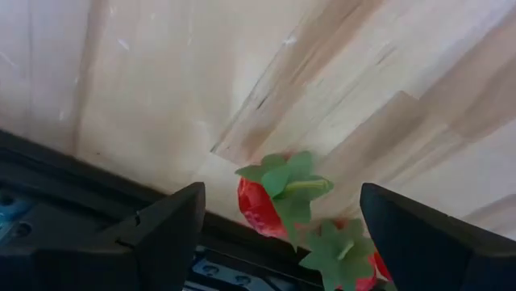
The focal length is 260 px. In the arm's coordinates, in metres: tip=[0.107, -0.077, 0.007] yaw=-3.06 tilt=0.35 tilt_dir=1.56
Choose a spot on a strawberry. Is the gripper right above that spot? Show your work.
Strawberry: at (260, 205)
Going straight down, the gripper lands at: (284, 193)
Gap right in the image ≈ -0.010 m
Gap up in the image ≈ -0.004 m
Image right, in the arm's axes = (cos(yaw), sin(yaw)) = (cos(-3.06), sin(-3.06)) = (-0.997, -0.082)
Image up, in the arm's axes = (-sin(yaw), cos(yaw)) = (0.082, -0.997)
Move = gap right × image right + gap up × image up = -0.010 × (-0.997, -0.082) + (-0.004) × (0.082, -0.997) = (0.010, 0.005) m
Target = tip + move = (0.107, -0.077) + (0.010, 0.005) = (0.117, -0.072) m
Distance to move = √(0.010² + 0.005²) = 0.011 m
Lined up (within 0.02 m)? 0.011 < 0.02, so yes
